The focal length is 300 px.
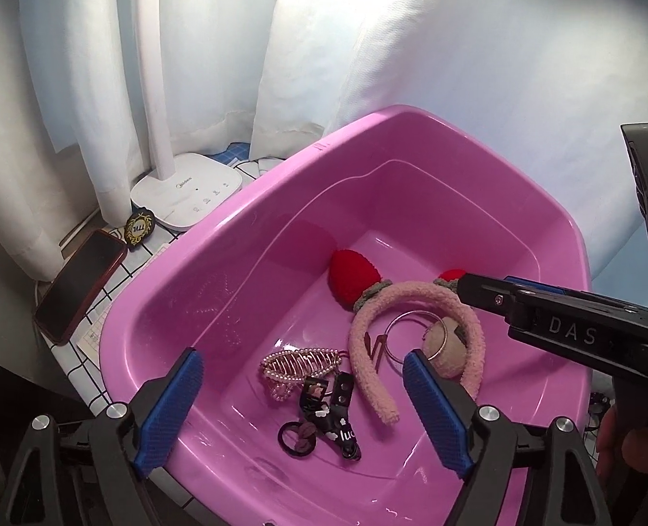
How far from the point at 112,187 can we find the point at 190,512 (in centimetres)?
37.6

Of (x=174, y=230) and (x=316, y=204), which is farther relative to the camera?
(x=174, y=230)

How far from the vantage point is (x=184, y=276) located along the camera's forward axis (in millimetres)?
127

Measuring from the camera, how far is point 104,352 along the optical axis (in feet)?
0.30

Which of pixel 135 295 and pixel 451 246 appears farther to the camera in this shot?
pixel 451 246

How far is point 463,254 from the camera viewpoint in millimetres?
347

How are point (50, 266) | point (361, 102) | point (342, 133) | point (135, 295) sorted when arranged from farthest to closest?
1. point (50, 266)
2. point (361, 102)
3. point (342, 133)
4. point (135, 295)

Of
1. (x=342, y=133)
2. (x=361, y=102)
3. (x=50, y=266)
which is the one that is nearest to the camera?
(x=342, y=133)

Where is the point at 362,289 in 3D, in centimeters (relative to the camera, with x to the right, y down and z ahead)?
(4.1, 2.8, 32.0)

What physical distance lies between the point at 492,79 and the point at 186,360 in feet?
1.17

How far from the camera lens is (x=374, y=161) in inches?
11.20

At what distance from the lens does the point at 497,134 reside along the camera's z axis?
0.27 metres

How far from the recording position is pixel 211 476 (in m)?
0.08

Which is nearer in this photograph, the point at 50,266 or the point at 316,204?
the point at 316,204

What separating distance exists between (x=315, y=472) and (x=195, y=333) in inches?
7.24

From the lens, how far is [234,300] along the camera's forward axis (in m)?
0.19

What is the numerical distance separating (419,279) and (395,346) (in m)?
0.11

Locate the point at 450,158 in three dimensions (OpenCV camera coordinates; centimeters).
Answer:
(13.9, -11.4, 29.0)

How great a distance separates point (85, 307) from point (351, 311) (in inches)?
12.72

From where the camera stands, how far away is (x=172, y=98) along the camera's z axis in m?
0.31

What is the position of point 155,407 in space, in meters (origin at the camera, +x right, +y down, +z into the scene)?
(-0.050, 0.044, 0.071)

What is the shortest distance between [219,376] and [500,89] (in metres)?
0.40

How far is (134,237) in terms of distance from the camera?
333mm
